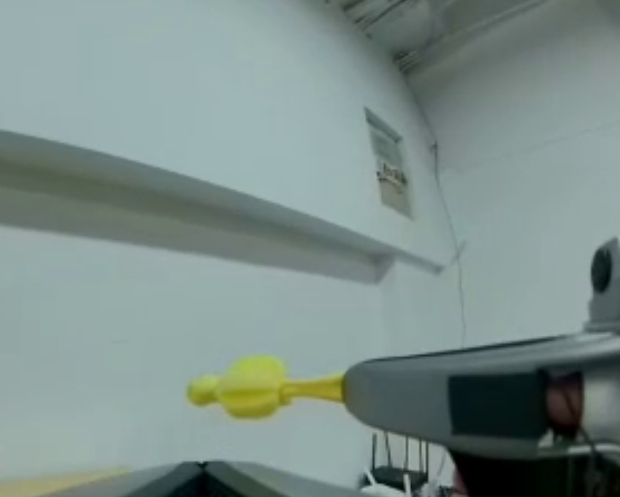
the surface at 226,337 camera distance (inches): 39.2
measured depth of the brush @ 248,386 (inches): 5.8
the surface at 150,110 depth from viewpoint (inches): 30.2
